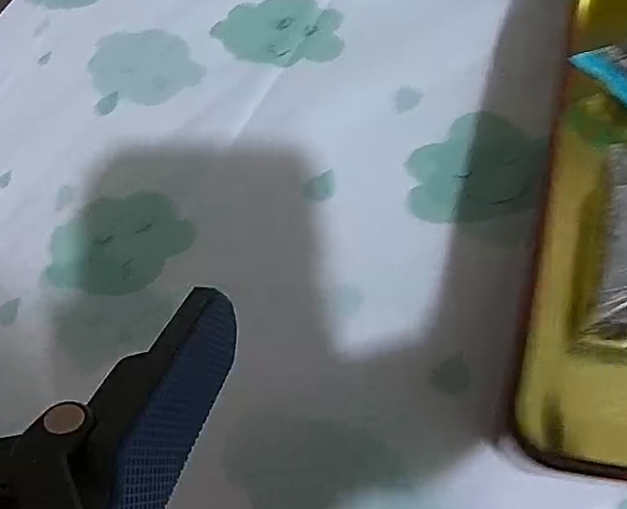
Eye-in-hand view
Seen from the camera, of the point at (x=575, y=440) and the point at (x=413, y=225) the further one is the point at (x=413, y=225).
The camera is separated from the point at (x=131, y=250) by 22.9 centimeters.
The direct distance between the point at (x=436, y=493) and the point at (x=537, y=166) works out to 12.1 centimeters.
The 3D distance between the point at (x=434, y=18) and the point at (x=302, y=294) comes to 13.4 centimeters.
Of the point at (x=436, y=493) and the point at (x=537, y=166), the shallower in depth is the point at (x=436, y=493).
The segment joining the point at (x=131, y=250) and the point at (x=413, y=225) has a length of 11.0 centimeters.
